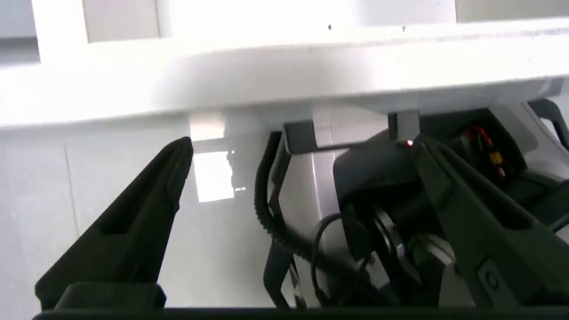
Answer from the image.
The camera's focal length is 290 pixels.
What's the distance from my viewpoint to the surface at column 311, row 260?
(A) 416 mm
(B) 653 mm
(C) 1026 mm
A
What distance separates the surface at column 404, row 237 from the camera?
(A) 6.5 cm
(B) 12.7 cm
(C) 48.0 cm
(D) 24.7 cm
C
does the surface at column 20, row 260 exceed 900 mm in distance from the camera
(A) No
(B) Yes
A
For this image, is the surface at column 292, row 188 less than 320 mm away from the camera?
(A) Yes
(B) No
B
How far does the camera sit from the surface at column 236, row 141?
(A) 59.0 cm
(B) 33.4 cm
A
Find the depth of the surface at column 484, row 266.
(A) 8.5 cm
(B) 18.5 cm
A
